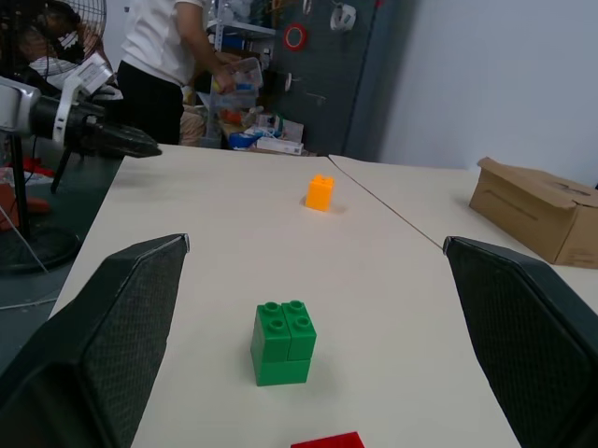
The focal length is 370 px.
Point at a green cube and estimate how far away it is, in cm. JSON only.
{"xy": [300, 324], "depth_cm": 21.7}
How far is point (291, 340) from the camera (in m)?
0.213
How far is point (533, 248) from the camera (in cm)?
49.7
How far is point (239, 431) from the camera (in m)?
0.192
